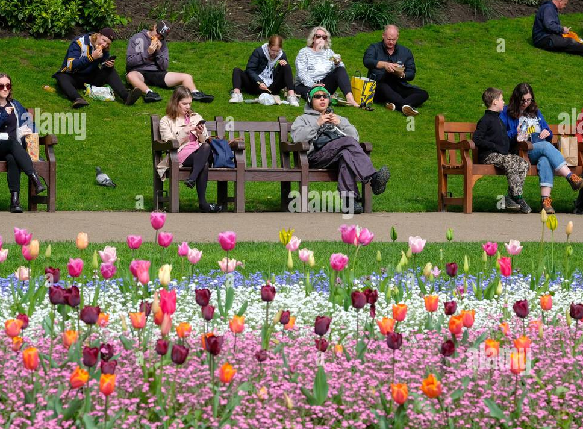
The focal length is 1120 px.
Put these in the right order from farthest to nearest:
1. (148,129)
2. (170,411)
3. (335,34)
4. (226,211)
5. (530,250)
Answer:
1. (335,34)
2. (148,129)
3. (226,211)
4. (530,250)
5. (170,411)

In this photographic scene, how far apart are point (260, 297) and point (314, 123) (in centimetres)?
583

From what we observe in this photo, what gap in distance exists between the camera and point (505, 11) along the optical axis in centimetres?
2349

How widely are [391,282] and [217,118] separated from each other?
611cm

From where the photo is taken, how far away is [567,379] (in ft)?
15.9

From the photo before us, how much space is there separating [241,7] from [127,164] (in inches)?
320

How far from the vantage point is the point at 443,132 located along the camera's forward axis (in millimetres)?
12498

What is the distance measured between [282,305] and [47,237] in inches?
140

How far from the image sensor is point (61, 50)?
18790mm

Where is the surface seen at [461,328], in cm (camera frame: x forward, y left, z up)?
(420, -64, -43)

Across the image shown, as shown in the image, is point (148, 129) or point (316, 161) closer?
point (316, 161)

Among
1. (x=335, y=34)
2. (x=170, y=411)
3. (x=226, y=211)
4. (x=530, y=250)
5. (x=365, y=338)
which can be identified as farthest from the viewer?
(x=335, y=34)

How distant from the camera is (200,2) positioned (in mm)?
20892

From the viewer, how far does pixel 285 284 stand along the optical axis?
674 centimetres

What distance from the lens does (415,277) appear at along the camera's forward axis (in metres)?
6.83

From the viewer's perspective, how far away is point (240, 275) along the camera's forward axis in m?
7.06

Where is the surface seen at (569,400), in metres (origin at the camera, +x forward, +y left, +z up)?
(4.60, -1.15, -0.77)

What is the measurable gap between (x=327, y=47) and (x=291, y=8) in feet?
16.8

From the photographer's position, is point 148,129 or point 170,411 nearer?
point 170,411

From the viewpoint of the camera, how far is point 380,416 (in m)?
4.15

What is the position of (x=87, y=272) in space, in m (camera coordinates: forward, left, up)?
(6.96, 1.26, -0.36)

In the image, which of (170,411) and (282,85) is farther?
(282,85)

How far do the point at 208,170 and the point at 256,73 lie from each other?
19.7ft
